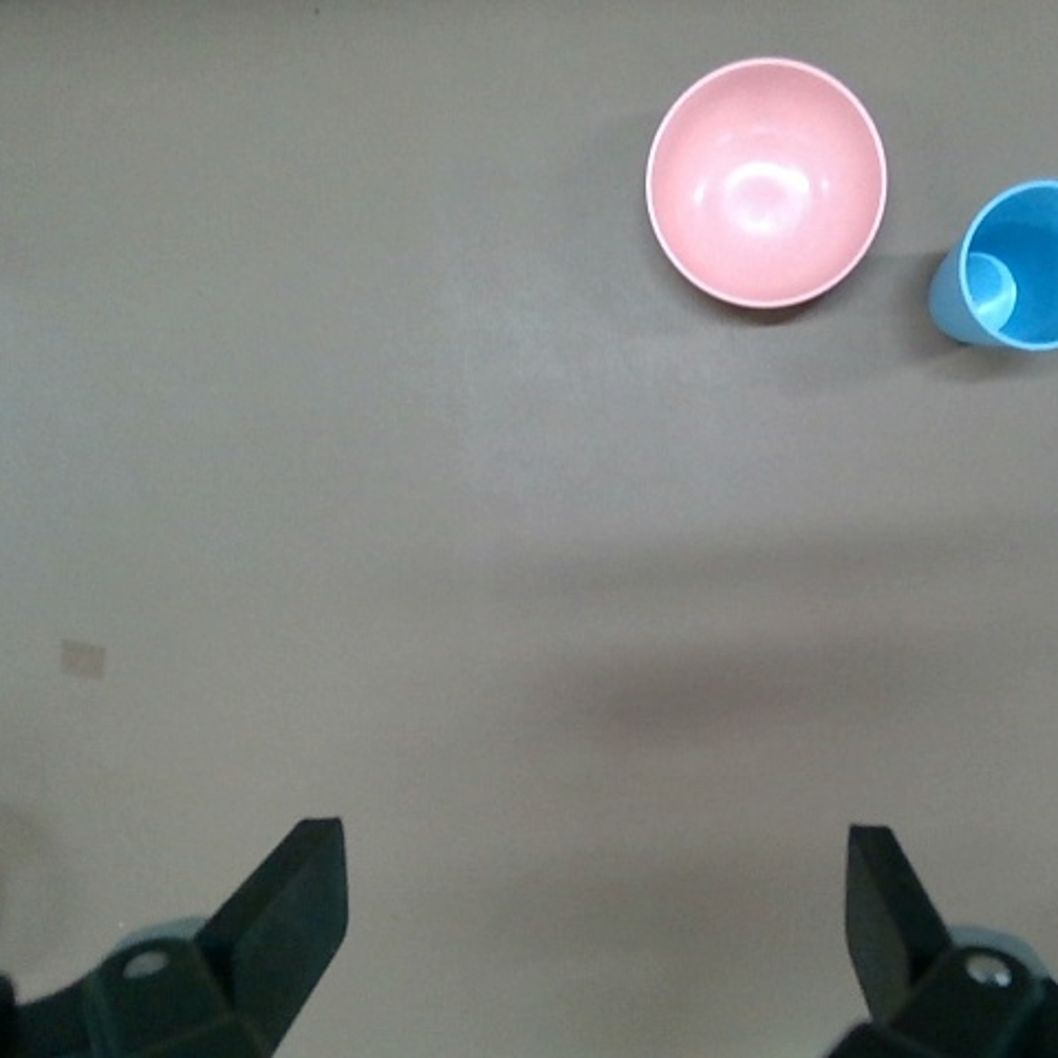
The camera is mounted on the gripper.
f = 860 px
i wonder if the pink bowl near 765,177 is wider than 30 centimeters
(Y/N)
N
